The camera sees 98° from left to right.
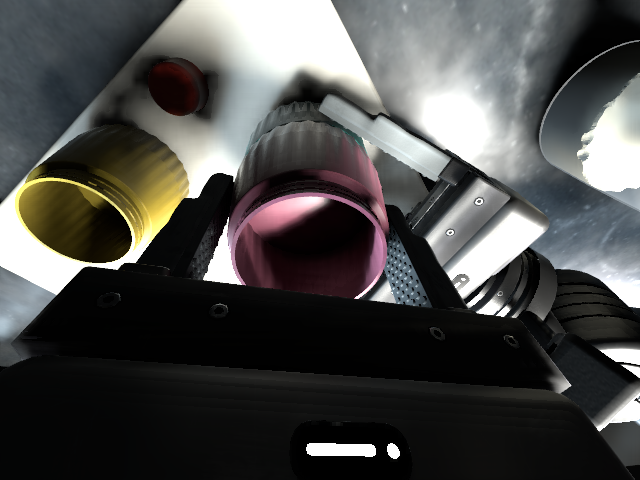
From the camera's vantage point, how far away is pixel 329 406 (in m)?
0.047

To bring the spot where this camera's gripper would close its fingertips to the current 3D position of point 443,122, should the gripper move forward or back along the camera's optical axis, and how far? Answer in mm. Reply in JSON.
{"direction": "forward", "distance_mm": 42}

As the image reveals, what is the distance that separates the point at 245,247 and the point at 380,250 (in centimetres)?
6.3

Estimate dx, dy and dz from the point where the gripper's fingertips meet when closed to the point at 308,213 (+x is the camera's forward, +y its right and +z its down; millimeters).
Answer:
(5, 0, 4)

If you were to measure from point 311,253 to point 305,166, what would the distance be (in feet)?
0.260

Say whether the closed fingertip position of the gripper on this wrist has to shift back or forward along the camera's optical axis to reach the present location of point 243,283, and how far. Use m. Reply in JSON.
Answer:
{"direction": "back", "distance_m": 0.033}

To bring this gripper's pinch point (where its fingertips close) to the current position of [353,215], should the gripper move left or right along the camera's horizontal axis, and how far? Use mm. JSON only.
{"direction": "right", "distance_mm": 26}

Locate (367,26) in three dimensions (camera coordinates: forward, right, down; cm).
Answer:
(16.0, 2.7, -12.3)

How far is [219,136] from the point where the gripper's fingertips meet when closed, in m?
0.084

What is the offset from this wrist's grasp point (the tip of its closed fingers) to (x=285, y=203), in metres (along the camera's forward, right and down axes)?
(0.001, -0.012, -0.001)

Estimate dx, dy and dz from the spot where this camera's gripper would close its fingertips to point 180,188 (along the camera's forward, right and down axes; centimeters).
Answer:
(3.6, -8.7, -1.6)

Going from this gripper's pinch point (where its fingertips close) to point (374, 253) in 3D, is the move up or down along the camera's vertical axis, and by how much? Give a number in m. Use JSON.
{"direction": "down", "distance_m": 0.025}

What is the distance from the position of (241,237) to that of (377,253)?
0.061m

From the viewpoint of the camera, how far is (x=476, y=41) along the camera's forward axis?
16.7 centimetres

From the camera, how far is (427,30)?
16.2 centimetres

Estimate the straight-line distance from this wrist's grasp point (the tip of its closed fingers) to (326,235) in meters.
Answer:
0.024

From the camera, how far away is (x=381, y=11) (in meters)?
0.156

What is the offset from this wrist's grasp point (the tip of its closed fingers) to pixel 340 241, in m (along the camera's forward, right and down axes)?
(0.018, 0.019, 0.019)

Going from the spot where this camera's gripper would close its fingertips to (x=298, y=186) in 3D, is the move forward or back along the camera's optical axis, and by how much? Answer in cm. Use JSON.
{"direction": "back", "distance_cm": 5.2}

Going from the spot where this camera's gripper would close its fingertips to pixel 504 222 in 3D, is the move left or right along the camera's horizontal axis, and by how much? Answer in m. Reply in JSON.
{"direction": "right", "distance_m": 0.099}
